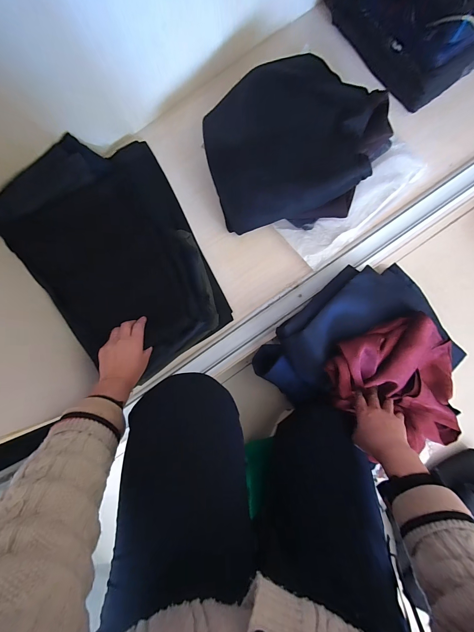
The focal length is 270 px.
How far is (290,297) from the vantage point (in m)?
0.603

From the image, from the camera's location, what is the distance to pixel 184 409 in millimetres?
408

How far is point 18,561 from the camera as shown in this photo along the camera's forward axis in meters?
0.206

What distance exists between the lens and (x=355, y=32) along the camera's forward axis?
0.602m

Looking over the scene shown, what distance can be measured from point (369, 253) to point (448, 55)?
0.370 metres

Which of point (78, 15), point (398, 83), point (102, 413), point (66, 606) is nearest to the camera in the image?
point (66, 606)

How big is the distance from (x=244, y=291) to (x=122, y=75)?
0.481 meters

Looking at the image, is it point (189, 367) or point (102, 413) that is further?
point (189, 367)

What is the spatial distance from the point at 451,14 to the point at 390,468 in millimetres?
726

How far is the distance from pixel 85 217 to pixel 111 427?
0.414 m

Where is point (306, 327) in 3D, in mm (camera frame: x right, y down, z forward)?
(130, 22, 513)

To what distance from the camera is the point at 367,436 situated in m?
0.481

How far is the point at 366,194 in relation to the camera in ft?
1.965

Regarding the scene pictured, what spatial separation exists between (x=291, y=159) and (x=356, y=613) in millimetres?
688

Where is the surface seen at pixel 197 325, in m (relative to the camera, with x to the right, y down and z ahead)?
(-0.083, 0.020, 0.573)

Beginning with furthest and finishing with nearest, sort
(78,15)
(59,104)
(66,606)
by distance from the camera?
(59,104), (78,15), (66,606)

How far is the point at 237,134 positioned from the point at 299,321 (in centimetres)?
37.5

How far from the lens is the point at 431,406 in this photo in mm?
539

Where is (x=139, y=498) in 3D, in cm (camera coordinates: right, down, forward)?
(-13.0, 24.3, 36.6)

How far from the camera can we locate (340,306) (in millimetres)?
519

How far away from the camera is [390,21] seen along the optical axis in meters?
0.533

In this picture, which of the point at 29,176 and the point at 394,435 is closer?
the point at 394,435

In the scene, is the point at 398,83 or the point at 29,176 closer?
the point at 29,176
